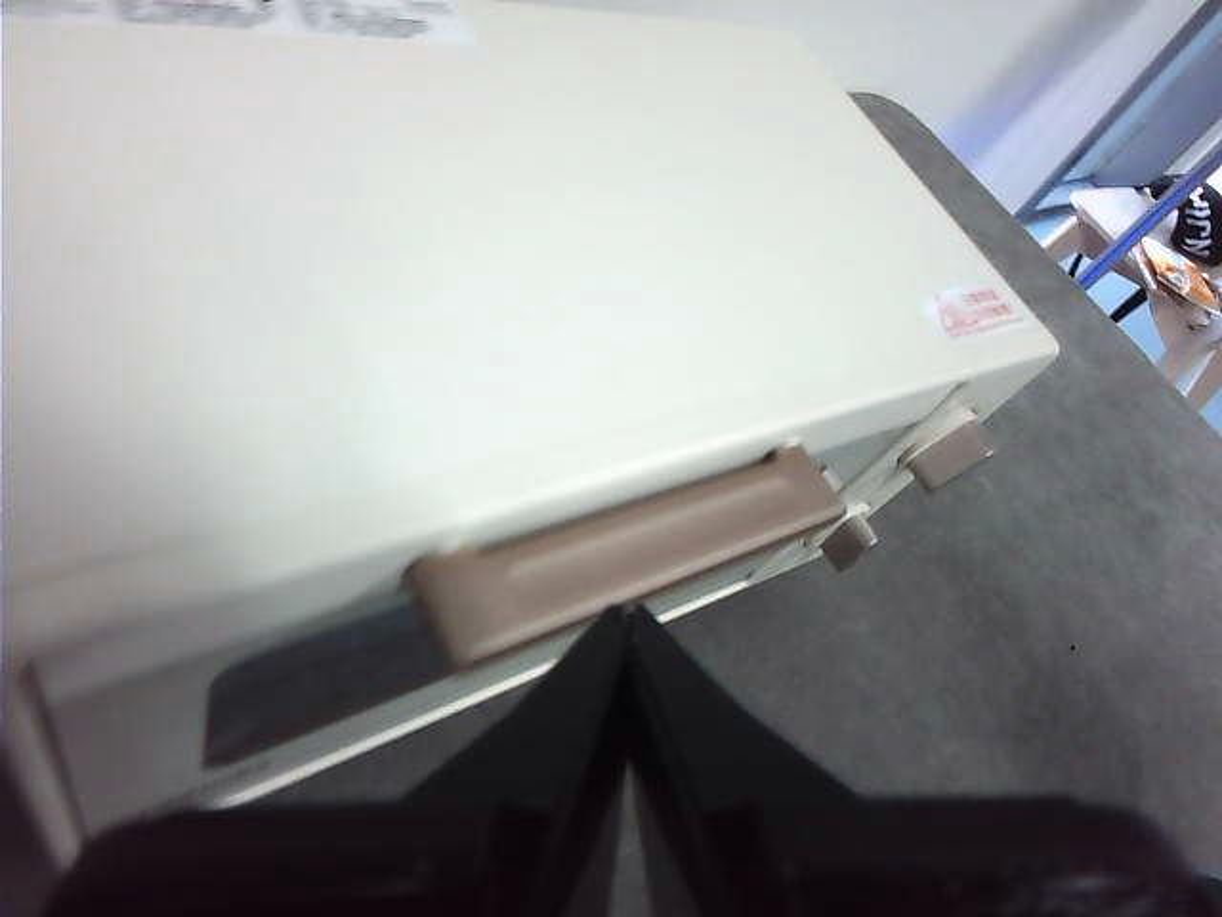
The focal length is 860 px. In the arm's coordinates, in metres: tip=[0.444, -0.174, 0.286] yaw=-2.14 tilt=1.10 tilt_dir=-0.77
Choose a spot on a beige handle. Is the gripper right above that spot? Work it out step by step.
Beige handle: at (623, 543)
Going straight down, the gripper lands at: (514, 816)
Offset right in the image ≈ 0.025 m
Offset up in the image ≈ 0.076 m
Image right, in the arm's axes = (cos(yaw), sin(yaw)) = (cos(-2.14), sin(-2.14)) = (-0.539, -0.842)
Image up, in the arm's axes = (-sin(yaw), cos(yaw)) = (0.842, -0.539)
Move = offset right × image right + offset up × image up = 0.025 × (-0.539, -0.842) + 0.076 × (0.842, -0.539) = (0.051, -0.062) m
Target = tip + move = (0.444, -0.174) + (0.051, -0.062) = (0.495, -0.236) m
Length of the move = √(0.051² + (-0.062)²) = 0.080 m
Lined up (within 0.02 m)? 0.080 ≥ 0.02, so no
